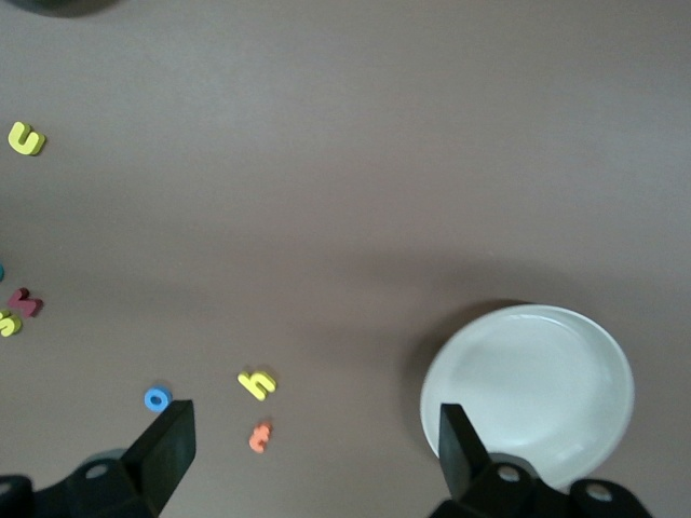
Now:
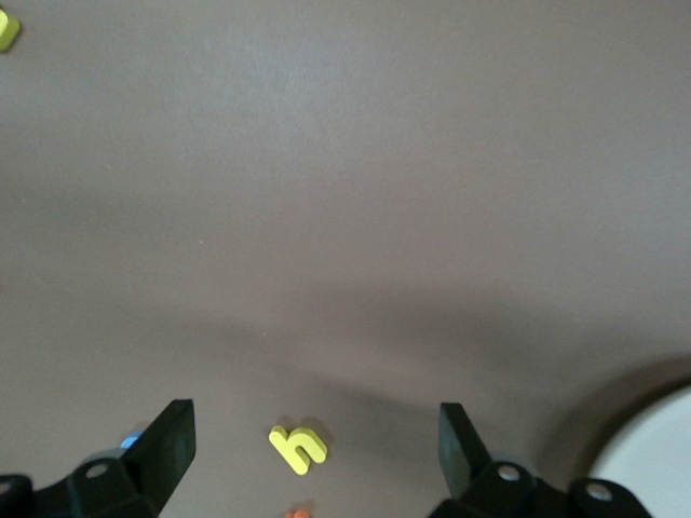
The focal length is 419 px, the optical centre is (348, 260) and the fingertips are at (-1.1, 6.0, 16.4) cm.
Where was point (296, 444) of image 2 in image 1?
[256, 381]
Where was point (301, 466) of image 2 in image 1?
[261, 395]
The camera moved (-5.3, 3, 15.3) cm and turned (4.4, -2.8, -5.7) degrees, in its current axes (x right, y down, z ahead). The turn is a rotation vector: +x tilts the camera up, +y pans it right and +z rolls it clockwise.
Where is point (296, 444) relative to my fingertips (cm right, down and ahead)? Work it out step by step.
In image 1: (256, 381)
Lens distortion: small
Corrected for the turn = (256, 381) rotated by (-4.4, 2.8, 5.7) degrees = (262, 406)
Parallax in y = 406 - 444 = -38 px
Pixels from centre = 406 - 260 = 146 px
Depth = (focal length * move down - pixels from centre * move ahead) / parallax = (419 * 3 - 146 * 15.3) / (-38) = (1257 - 2233.8) / (-38) = -976.8 / (-38) = 25.7 cm
Right of the camera = (x - centre x) * depth / focal length = (296 - 348) * 25.7 / 419 = -3.2 cm
Down from the camera = (y - centre y) * depth / focal length = (444 - 260) * 25.7 / 419 = 11.3 cm
Offset = (right, down, depth) - fingertips = (-3.2, 11.3, 25.7) - (-1.1, 6.0, 16.4) = (-2.1, 5.3, 9.3) cm
Is that point where the fingertips would close? no
